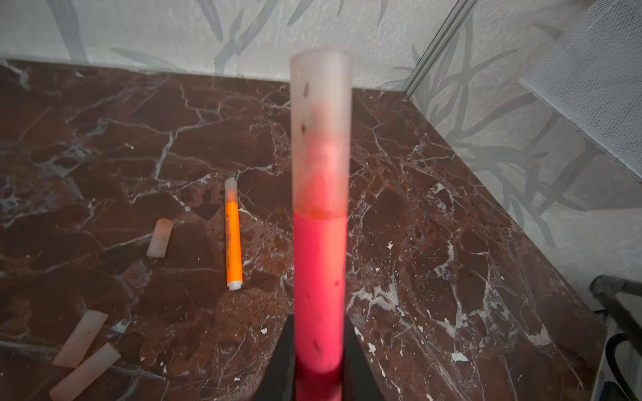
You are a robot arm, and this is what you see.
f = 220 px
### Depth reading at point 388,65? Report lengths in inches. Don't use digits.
twenty-six inches

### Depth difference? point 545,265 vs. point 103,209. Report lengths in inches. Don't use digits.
ten inches

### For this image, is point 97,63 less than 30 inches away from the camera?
yes

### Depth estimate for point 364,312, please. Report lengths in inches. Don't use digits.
eleven inches

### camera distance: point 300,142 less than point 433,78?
yes

